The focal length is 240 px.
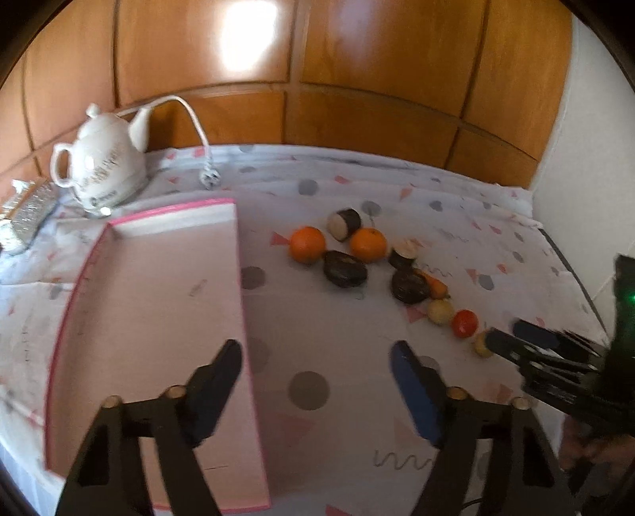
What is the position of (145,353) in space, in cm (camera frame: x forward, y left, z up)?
(15.9, 14.1, -6.4)

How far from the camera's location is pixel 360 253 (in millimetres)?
262

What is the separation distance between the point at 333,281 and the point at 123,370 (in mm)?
208

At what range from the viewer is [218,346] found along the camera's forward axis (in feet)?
0.58

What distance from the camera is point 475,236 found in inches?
13.93

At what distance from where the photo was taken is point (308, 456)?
0.430 feet

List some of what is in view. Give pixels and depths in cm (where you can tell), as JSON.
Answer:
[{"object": "pink-edged box", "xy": [158, 310], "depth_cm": 18.9}, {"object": "white teapot", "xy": [105, 162]}, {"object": "white wall", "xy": [587, 118]}]

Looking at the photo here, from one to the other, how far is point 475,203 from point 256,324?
0.45 m

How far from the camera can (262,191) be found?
33.2 cm

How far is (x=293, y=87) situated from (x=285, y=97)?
25mm

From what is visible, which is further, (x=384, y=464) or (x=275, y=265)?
(x=275, y=265)

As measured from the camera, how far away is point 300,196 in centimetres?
34.2

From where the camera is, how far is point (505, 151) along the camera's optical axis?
44.7cm

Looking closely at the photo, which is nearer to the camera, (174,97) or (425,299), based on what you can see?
(425,299)

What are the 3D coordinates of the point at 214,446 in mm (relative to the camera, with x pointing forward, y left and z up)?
(124, 68, -114)

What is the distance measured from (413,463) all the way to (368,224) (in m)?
0.29

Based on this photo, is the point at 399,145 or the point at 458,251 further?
the point at 399,145

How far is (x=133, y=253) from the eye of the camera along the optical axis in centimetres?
23.1
